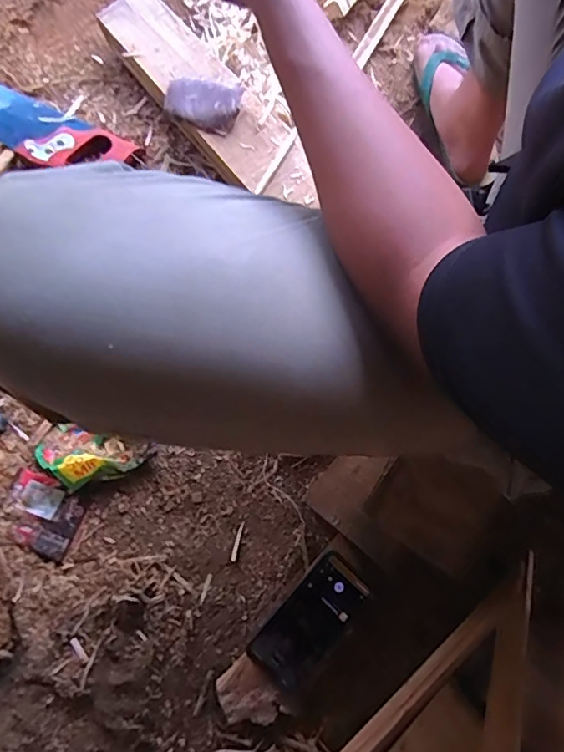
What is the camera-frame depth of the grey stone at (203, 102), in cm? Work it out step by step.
Edge pixels: (164, 95), (239, 110)
Actual size across the line of sight ≈ 10.4 cm
Apparent size = √((239 - 164)² + (110 - 95)²) = 76 px
Focal length ≈ 500 px
Depth = focal length × actual size / apparent size = 500 × 10.4 / 76 = 68.4 cm
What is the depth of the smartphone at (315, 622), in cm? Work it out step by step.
Edge pixels: (354, 571), (268, 674)
Actual size across the line of sight ≈ 15.2 cm
Apparent size = √((354 - 268)² + (674 - 571)²) = 134 px
Depth = focal length × actual size / apparent size = 500 × 15.2 / 134 = 56.7 cm
